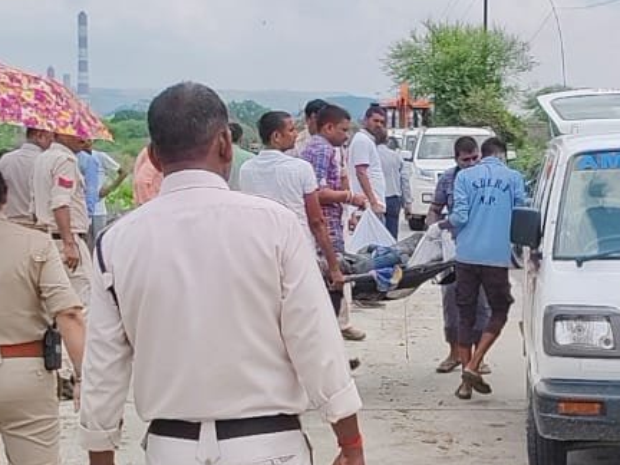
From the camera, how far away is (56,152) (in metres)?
9.76

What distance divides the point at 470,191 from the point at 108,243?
6473 millimetres

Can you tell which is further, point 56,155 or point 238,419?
point 56,155

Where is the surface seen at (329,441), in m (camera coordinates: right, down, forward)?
(0.12, 1.29, 8.97)

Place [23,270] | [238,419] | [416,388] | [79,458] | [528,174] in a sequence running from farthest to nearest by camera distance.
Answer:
[528,174] > [416,388] > [79,458] > [23,270] > [238,419]

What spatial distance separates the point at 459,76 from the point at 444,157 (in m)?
29.3

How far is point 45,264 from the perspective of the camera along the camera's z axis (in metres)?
5.59

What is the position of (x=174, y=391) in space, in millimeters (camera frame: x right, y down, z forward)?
(-337, 400, 3708)

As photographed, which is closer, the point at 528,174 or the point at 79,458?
the point at 79,458

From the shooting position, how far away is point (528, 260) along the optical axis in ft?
28.0

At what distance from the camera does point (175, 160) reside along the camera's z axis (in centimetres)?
387

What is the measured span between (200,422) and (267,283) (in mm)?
386

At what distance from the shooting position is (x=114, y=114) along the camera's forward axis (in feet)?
146

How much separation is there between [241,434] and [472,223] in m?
6.65

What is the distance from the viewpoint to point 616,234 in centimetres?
771

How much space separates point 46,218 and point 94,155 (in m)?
2.87

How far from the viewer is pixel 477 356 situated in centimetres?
1035

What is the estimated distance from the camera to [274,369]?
3713 mm

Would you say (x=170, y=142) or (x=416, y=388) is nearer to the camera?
(x=170, y=142)

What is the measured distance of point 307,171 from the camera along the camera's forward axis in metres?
9.52

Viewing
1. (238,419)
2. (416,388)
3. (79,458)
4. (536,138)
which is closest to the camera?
(238,419)

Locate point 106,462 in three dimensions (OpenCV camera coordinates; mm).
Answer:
(-544, 624, 4005)

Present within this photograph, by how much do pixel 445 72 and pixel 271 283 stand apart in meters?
53.2
